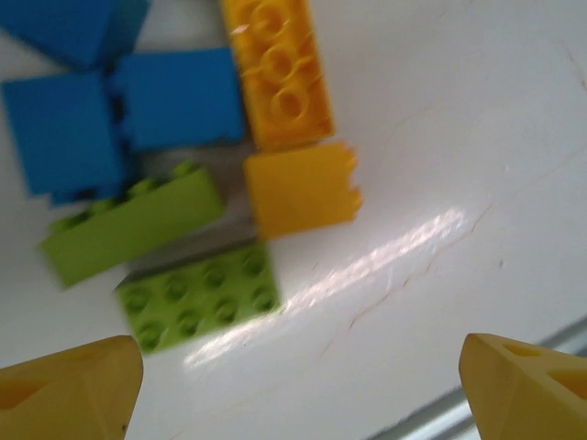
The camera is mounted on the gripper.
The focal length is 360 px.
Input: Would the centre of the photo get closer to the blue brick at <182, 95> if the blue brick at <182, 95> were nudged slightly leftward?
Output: no
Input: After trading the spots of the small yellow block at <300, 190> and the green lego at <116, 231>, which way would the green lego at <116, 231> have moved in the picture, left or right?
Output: right
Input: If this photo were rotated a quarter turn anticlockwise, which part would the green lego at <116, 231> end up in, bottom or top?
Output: bottom
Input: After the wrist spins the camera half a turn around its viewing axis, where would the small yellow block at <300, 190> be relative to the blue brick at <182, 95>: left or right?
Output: left
